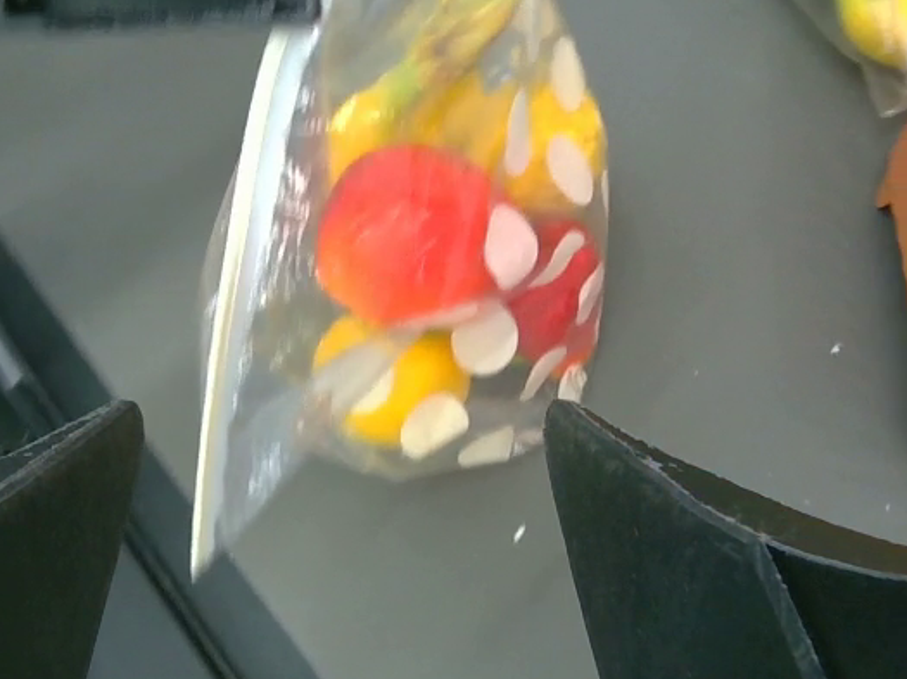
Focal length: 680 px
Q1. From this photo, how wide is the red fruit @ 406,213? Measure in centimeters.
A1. 5.5

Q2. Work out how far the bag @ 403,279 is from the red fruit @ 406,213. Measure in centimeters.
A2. 2.1

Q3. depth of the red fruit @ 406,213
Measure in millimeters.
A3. 216

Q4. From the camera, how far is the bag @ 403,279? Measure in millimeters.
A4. 218

